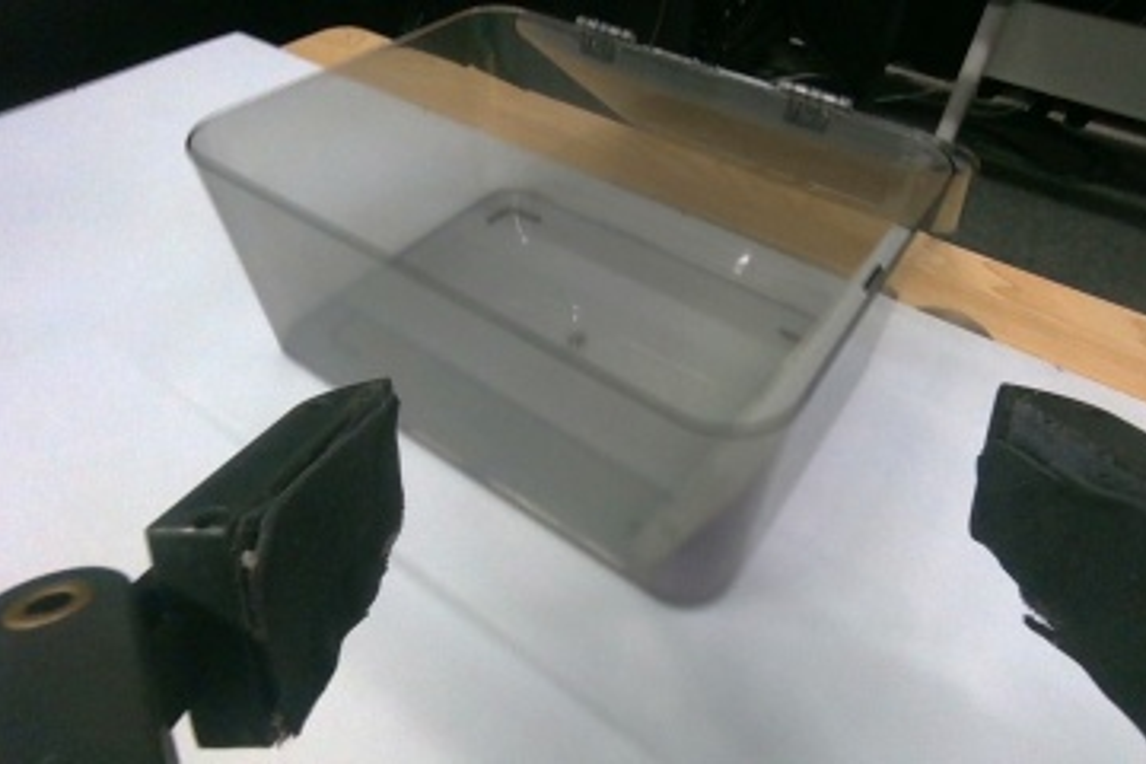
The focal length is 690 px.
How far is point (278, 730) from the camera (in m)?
0.066
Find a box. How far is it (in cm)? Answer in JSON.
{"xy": [574, 230], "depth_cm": 37.2}
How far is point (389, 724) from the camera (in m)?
0.205
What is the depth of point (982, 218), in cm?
148.9
